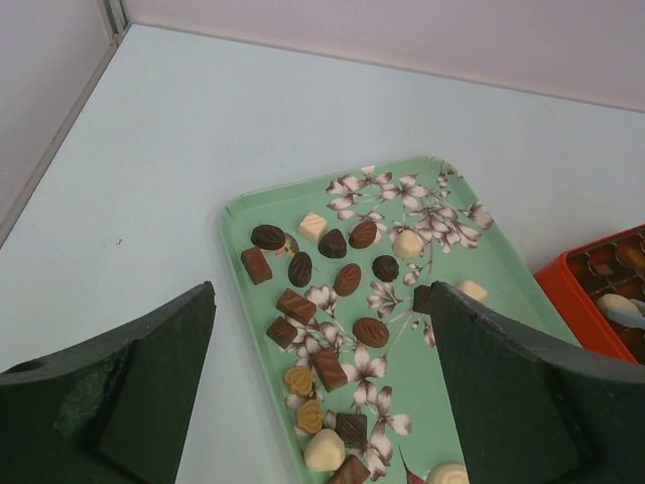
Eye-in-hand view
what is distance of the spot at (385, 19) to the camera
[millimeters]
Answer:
approximately 587 millimeters
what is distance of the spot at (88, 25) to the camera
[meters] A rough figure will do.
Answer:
approximately 0.54 meters
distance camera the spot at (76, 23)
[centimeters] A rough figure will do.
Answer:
approximately 52 centimeters
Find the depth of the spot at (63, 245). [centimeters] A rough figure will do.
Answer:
approximately 39 centimeters
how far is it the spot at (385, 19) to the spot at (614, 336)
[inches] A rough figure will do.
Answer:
approximately 20 inches
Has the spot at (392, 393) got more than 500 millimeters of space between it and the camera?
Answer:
no
